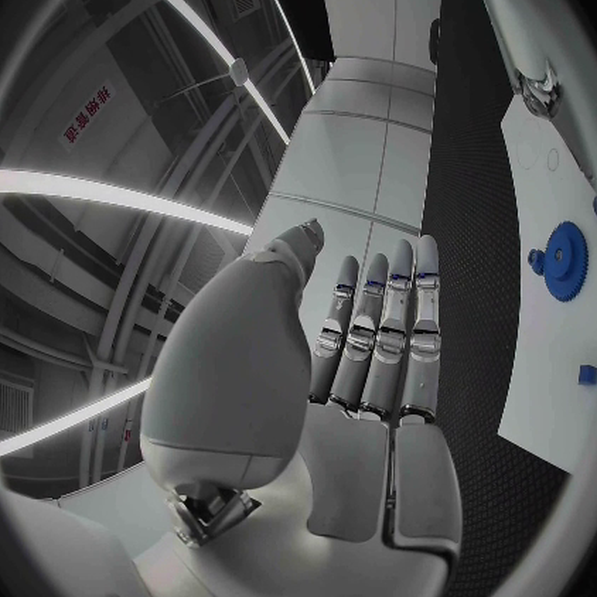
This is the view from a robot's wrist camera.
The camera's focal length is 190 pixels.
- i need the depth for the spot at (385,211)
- 114.8 centimetres or so.
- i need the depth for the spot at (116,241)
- 144.2 centimetres or so.
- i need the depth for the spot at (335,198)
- 128.4 centimetres or so.
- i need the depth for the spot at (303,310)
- 116.1 centimetres or so.
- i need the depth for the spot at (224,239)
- 297.3 centimetres or so.
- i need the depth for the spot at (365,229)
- 116.8 centimetres or so.
